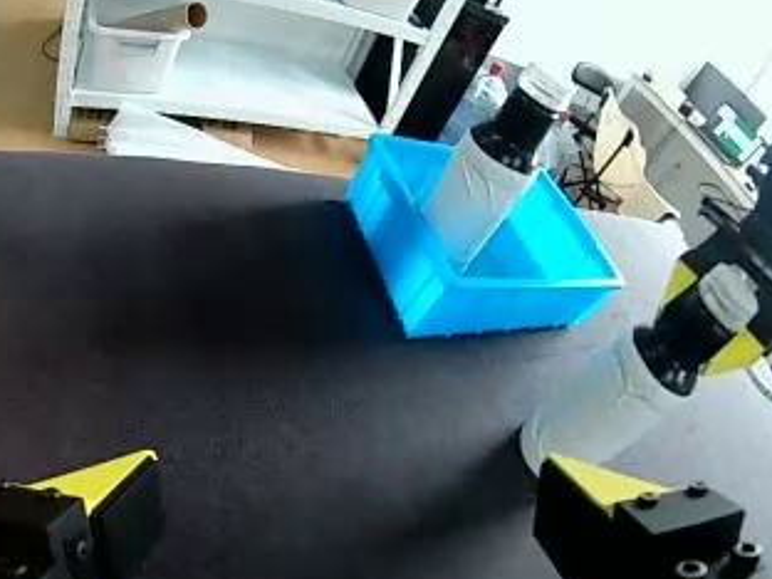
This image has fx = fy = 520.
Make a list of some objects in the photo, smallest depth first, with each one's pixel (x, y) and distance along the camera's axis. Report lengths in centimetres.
blue plastic bin: [543, 268]; 52.7 cm
white plastic bin: [112, 60]; 131.4 cm
cardboard tube: [189, 16]; 132.1 cm
white metal shelf: [211, 77]; 163.5 cm
computer monitor: [708, 90]; 224.6 cm
white desk: [681, 164]; 226.9 cm

